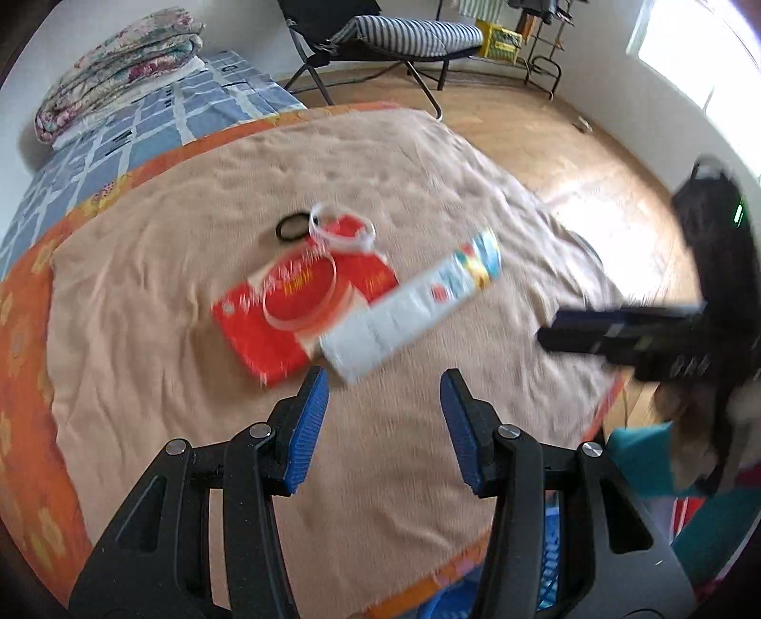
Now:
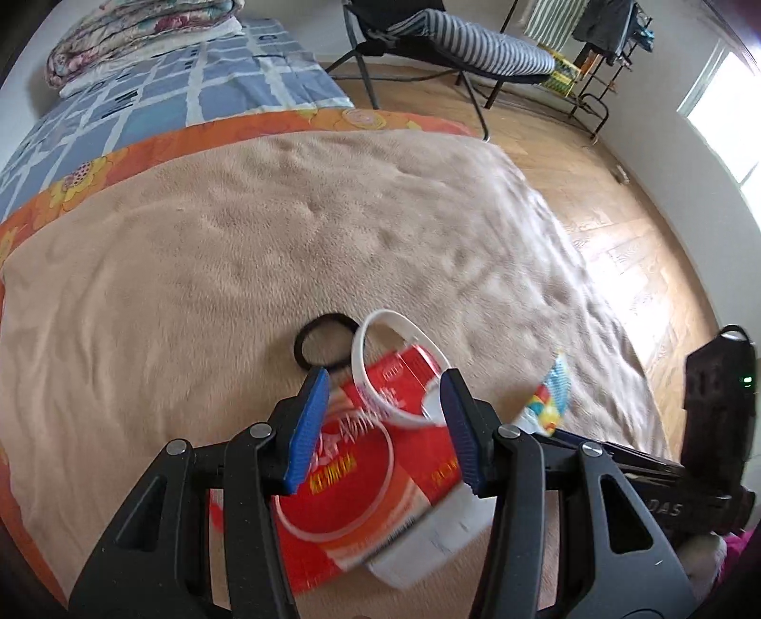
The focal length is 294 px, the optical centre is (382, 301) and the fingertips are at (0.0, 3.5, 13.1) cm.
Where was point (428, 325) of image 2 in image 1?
[361, 212]
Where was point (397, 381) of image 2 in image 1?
[336, 230]
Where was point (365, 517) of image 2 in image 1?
[319, 310]
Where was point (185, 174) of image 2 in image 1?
[197, 166]
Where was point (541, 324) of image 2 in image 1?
[456, 208]
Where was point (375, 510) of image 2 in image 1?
[326, 306]
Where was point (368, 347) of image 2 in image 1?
[316, 218]
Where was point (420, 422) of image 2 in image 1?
[353, 245]
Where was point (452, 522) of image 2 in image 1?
[386, 313]
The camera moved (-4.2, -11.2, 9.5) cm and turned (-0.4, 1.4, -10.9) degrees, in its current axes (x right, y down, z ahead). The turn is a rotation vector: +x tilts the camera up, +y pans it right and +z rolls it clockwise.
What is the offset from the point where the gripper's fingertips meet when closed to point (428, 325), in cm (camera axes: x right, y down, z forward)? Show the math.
Same point in image 1: (361, 212)
Lens distortion: small
Corrected for the turn = (361, 212) rotated by (0.4, -1.4, 10.9) degrees = (371, 207)
Parallax in y = 207 - 325 = -118 px
Pixels from centre = 207 - 301 = -94 px
Depth = (focal length * move down - pixels from centre * move ahead) / parallax = (294 * (-11.2) - (-94) * 9.5) / (-118) = (-3292.8 - (-893)) / (-118) = -2399.8 / (-118) = 20.3 cm
Right of the camera = (x - centre x) * depth / focal length = (428 - 382) * 20.3 / 294 = 3.2 cm
Down from the camera = (y - centre y) * depth / focal length = (325 - 301) * 20.3 / 294 = 1.7 cm
Offset = (right, down, depth) - fingertips = (3.2, 1.7, 20.3) - (0.0, 3.5, 13.1) = (3.2, -1.8, 7.2) cm
Between the fingers? no
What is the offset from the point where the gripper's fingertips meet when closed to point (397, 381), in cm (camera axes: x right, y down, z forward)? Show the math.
Same point in image 1: (336, 230)
Lens distortion: small
Corrected for the turn = (336, 230) rotated by (0.4, -1.4, 10.9) degrees = (343, 219)
Parallax in y = 219 - 381 = -162 px
Pixels from centre = 219 - 301 = -82 px
Depth = (focal length * move down - pixels from centre * move ahead) / parallax = (294 * (-11.2) - (-82) * 9.5) / (-162) = (-3292.8 - (-779)) / (-162) = -2513.8 / (-162) = 15.5 cm
Right of the camera: about 0.8 cm
Down from the camera: about 4.4 cm
Offset = (right, down, depth) - fingertips = (0.8, 4.4, 15.5) - (0.0, 3.5, 13.1) = (0.8, 0.9, 2.4) cm
Between the fingers? no
